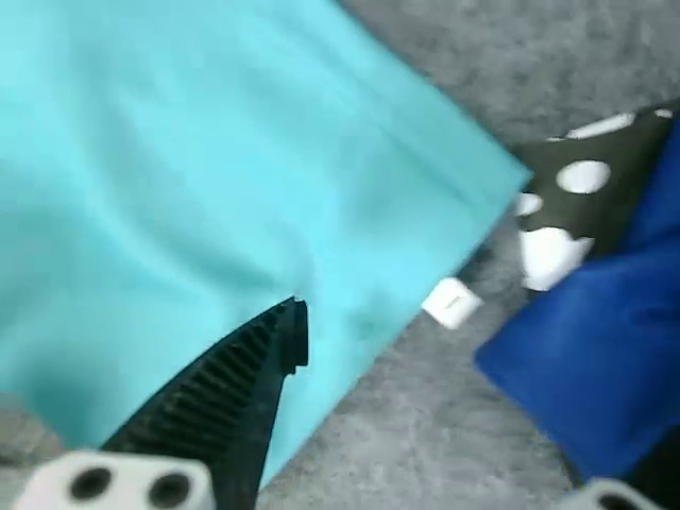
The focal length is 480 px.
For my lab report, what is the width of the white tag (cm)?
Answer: 1.6
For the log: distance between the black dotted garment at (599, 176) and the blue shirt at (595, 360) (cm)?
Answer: 5.0
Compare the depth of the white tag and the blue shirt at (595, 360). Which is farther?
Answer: white tag
